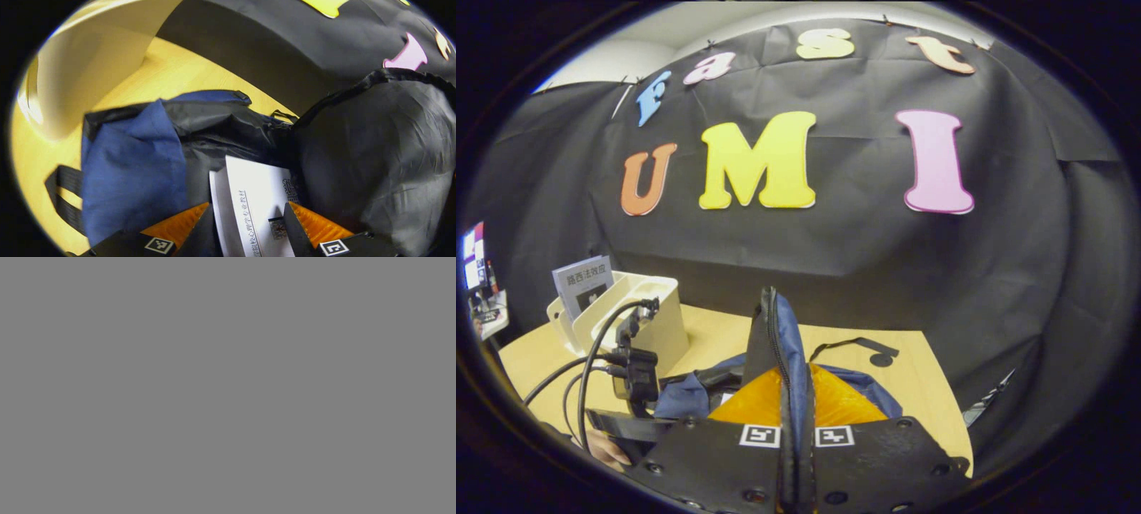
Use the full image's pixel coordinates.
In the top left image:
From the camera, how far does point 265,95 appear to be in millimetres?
448

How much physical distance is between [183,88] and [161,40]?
23.9 cm

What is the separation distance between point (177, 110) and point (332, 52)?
0.423 metres

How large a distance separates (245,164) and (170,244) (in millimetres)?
106

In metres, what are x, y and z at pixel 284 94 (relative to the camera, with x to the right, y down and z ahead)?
(0.161, -0.115, 0.427)

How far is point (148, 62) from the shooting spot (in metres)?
0.261

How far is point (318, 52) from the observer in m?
0.326

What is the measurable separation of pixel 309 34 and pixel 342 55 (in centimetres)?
11.7

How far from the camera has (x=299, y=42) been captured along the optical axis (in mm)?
322

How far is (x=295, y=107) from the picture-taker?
0.433 m

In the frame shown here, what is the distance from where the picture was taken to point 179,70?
0.301 metres

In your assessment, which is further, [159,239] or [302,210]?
[302,210]

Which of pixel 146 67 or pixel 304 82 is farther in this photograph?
pixel 304 82

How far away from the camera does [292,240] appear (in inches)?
3.35

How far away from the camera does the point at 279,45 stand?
0.340m

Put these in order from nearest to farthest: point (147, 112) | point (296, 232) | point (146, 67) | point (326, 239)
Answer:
point (326, 239)
point (296, 232)
point (147, 112)
point (146, 67)

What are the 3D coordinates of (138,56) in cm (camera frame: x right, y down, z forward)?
(-14.6, -13.1, 19.6)
